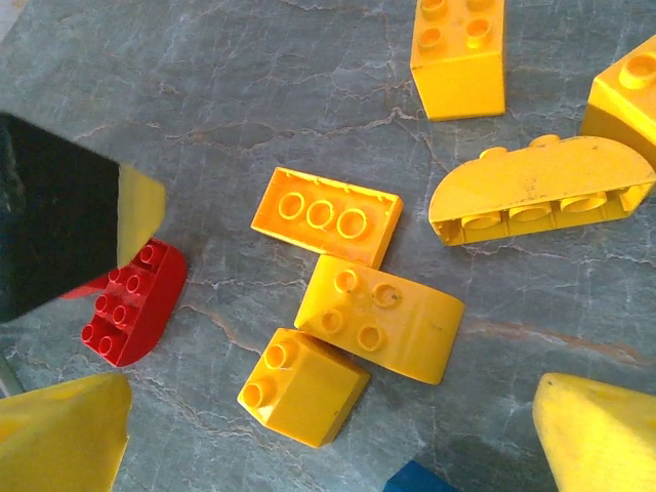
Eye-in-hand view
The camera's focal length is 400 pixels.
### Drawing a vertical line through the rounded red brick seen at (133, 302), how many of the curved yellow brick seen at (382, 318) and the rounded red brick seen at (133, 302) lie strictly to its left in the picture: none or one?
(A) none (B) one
A

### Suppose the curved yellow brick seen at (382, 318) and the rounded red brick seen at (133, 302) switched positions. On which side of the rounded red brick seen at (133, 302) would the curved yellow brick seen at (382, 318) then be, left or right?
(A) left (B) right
A

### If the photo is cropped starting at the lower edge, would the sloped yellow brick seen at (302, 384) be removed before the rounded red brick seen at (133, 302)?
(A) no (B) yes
B

